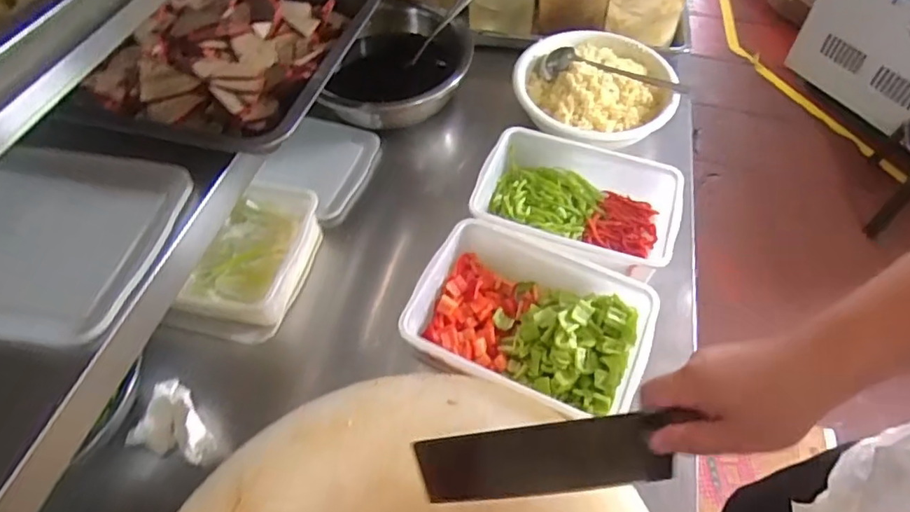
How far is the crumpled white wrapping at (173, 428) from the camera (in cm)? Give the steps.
Edges: (129, 431), (220, 456)
True span ≈ 10.0 cm
Apparent span = sqrt((220 - 129)^2 + (456 - 431)^2) = 94 px
Focal length ≈ 560 px
Distance = focal length * true span / apparent span = 560 * 10.0 / 94 = 59.6 cm
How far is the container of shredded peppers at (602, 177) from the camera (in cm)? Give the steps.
Edges: (477, 175), (679, 228)
True span ≈ 28.5 cm
Apparent span = sqrt((679 - 477)^2 + (228 - 175)^2) = 209 px
Distance = focal length * true span / apparent span = 560 * 28.5 / 209 = 76.4 cm
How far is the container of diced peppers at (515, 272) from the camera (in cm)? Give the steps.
Edges: (419, 277), (646, 366)
True span ≈ 28.0 cm
Apparent span = sqrt((646 - 419)^2 + (366 - 277)^2) = 244 px
Distance = focal length * true span / apparent span = 560 * 28.0 / 244 = 64.3 cm
